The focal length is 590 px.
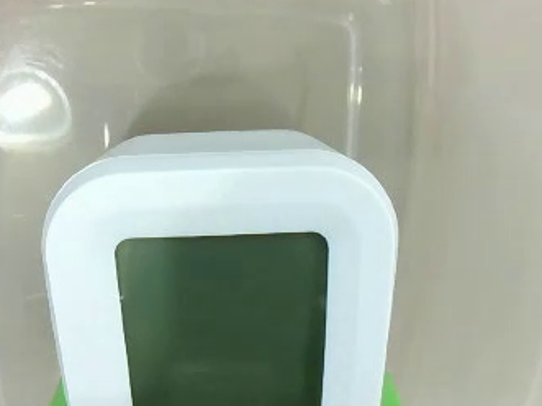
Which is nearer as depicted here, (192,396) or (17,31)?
(192,396)

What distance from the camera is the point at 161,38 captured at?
0.169m

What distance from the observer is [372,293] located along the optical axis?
0.104 m

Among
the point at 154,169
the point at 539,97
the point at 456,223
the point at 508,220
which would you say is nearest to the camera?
the point at 154,169

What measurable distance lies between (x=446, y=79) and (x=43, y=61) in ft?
0.402

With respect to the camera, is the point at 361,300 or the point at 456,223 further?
the point at 456,223

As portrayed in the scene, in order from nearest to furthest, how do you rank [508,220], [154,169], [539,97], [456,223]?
[154,169], [539,97], [508,220], [456,223]

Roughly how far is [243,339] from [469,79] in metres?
0.113

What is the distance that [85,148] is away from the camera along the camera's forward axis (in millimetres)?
174

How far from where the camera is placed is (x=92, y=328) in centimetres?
10.1

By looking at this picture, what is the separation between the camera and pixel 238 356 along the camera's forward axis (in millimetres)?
106

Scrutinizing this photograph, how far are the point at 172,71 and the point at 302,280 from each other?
93 millimetres

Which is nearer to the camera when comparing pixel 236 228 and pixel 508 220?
pixel 236 228

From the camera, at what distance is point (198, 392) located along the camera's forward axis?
107 millimetres

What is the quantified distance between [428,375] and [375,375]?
0.113 meters

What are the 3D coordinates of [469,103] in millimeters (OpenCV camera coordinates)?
(61, -30, 175)

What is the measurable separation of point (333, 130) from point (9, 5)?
0.106m

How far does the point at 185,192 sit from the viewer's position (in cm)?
9.7

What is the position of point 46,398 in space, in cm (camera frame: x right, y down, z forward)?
(-8.0, 7.0, 19.5)

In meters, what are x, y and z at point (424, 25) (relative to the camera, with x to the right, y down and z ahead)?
(0.048, -0.055, 0.176)

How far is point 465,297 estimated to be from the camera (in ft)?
0.653

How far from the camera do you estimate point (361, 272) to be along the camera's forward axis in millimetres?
103

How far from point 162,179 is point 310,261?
29mm
